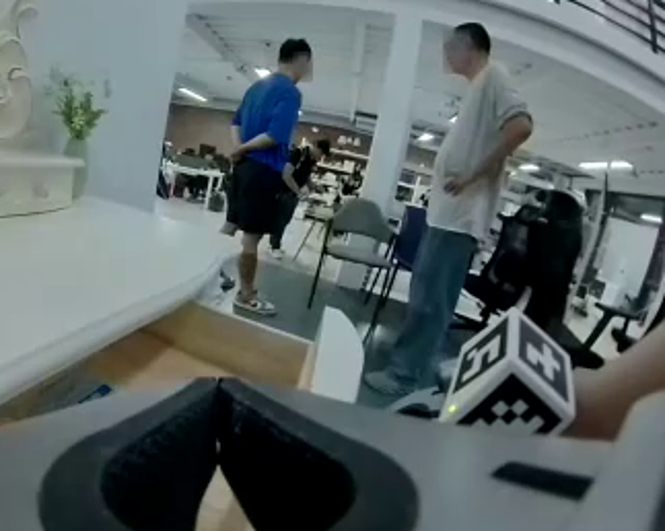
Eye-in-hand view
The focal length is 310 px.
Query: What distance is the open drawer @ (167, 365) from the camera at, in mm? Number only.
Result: 369
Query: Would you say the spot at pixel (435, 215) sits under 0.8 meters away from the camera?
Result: No.
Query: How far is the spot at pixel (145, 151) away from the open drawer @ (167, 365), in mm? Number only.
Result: 719
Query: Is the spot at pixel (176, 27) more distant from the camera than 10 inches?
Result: Yes.
